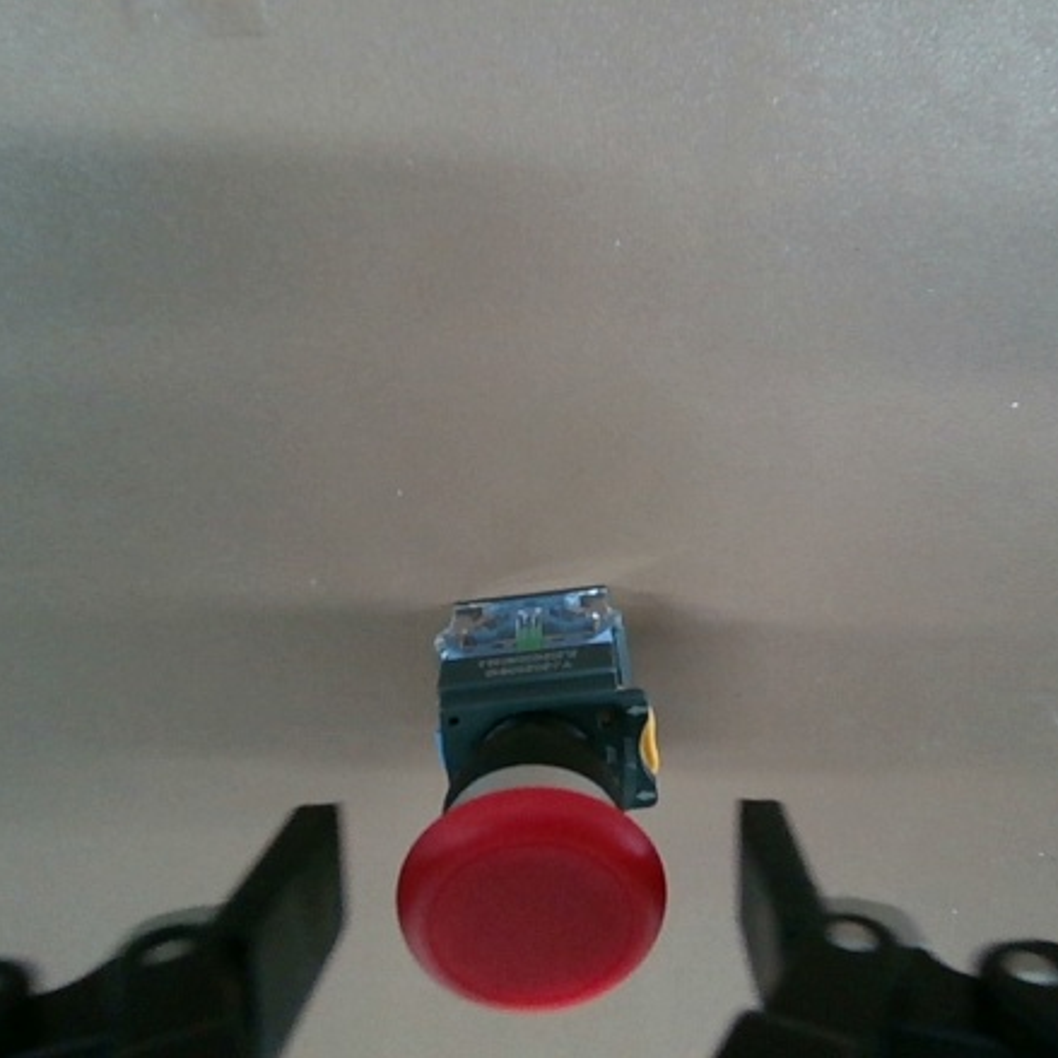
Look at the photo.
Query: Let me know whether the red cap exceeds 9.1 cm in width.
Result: Nope.
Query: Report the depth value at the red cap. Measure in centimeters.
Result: 12.9 cm.
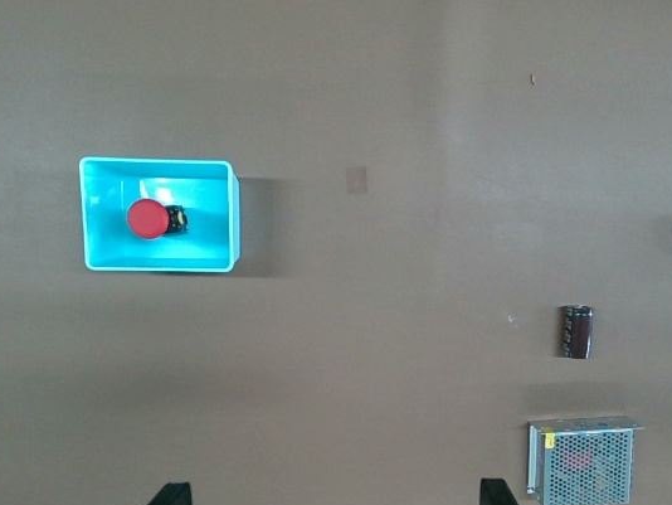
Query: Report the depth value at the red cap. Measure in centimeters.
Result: 46.4 cm.
